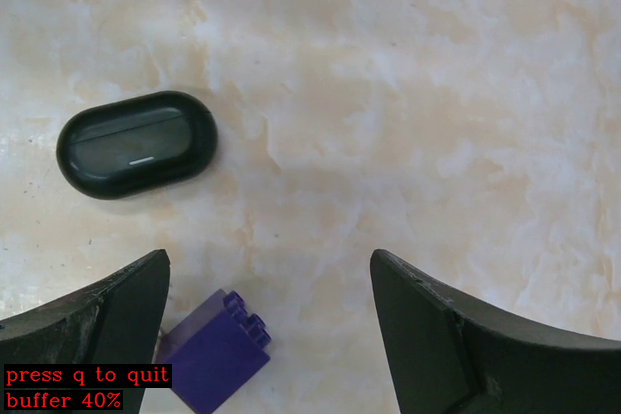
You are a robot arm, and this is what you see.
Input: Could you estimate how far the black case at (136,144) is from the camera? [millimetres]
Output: About 152 mm.
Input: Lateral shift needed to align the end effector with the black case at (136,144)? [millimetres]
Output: Left 54 mm.
